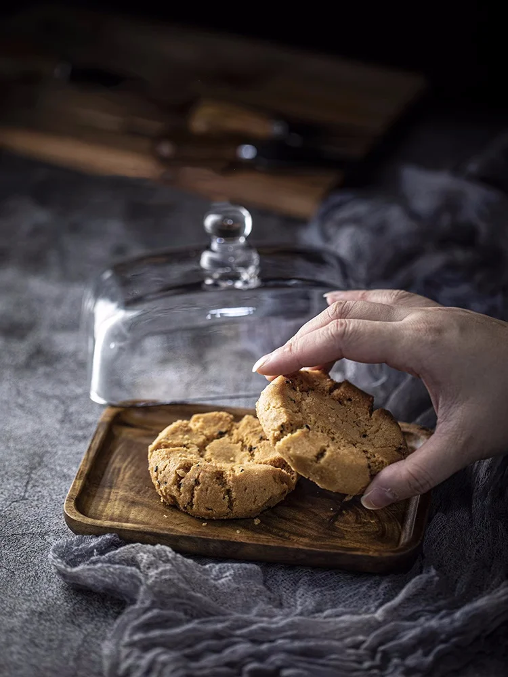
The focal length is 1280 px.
Prompt: Tell me how far into the scene the glass dome cover sits, measured from the camera. Report lengths in cm. Format: JSON
Response: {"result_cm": 76.6}

Prompt: depth of the knife at (248, 154)
Report lengths in cm. Format: JSON
Response: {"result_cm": 109.0}

Prompt: How wide should I open the fingers to get around the knife at (248, 154) in cm? Format: JSON
Response: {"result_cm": 2.3}

Prompt: What depth would a depth sensor at the camera report for the cookie at (219, 467) in cm? Format: JSON
Response: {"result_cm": 65.6}

Prompt: The wooden tray at (270, 539) — depth in cm? Format: JSON
Response: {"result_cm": 64.0}

Prompt: What is the length of the glass dome cover at its widest or tallest, whichever is longer in cm? Format: JSON
Response: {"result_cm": 16.2}

